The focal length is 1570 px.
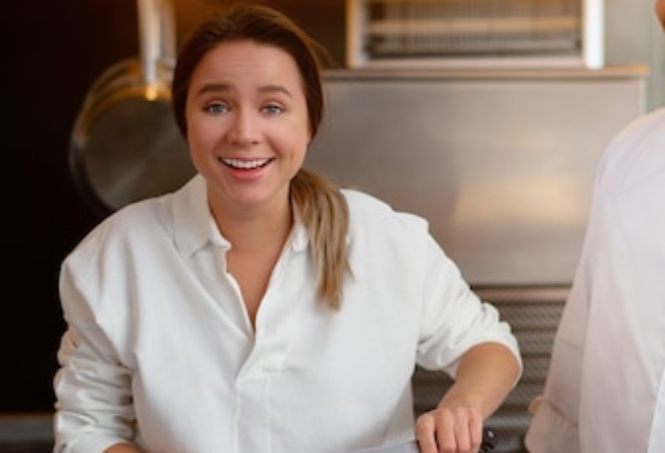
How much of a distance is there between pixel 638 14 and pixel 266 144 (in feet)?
8.66

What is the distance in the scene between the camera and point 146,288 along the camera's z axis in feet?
7.57

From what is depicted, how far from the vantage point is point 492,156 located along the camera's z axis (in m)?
4.39

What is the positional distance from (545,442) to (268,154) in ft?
2.36

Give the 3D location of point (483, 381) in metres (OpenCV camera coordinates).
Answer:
(0.23, 0.23, 2.35)

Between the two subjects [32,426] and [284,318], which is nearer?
[284,318]

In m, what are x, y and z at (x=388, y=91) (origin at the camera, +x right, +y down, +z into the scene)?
(0.16, -0.38, 4.36)

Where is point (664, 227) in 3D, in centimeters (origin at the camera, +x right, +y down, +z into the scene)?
(50, 0, 235)

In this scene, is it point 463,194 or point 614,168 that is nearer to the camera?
point 614,168

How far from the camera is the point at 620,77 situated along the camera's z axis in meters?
4.32

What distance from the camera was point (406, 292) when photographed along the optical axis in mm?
2390

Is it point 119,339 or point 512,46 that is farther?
point 512,46

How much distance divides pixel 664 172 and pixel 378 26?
2.08m

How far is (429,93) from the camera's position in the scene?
4366 mm

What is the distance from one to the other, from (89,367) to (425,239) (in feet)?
1.81

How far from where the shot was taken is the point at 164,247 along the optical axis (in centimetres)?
234

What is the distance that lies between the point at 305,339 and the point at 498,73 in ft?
7.10

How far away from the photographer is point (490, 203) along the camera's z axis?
4399mm

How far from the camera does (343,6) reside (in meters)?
4.65

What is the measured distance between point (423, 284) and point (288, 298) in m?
0.23

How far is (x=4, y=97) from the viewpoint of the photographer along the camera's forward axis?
4.66m
